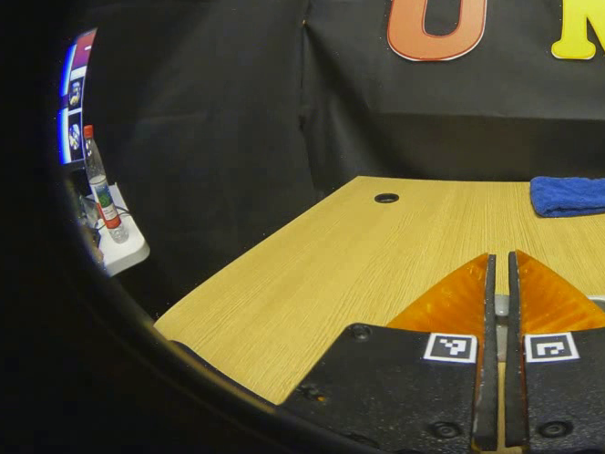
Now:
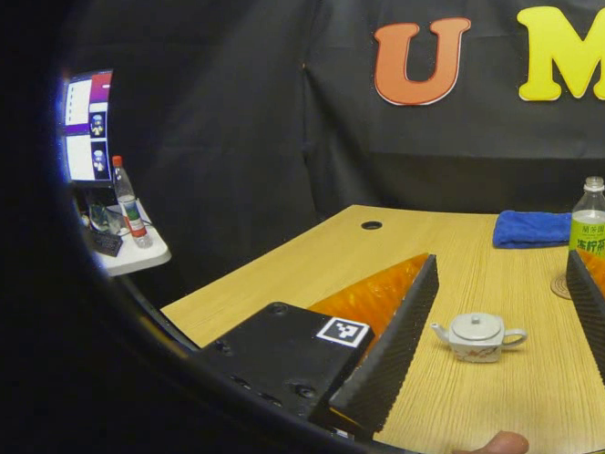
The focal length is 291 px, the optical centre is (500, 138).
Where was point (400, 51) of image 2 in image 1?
[417, 5]
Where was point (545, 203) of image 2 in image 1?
[577, 167]
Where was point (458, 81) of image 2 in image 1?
[484, 36]
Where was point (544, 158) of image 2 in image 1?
[578, 120]
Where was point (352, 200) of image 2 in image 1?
[356, 169]
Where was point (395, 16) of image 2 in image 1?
out of view
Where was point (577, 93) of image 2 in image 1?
out of view
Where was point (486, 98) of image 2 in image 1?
[514, 54]
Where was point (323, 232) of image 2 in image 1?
[330, 208]
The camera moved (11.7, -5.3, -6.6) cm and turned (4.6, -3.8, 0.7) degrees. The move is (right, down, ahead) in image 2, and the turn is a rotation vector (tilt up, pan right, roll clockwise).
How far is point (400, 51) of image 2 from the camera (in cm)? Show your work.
Match in image 1: (417, 5)
Lens distortion: too large to triangulate
Depth: about 80.2 cm
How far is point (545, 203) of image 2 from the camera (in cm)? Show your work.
Match in image 1: (577, 167)
Lens distortion: too large to triangulate
Depth: about 73.8 cm
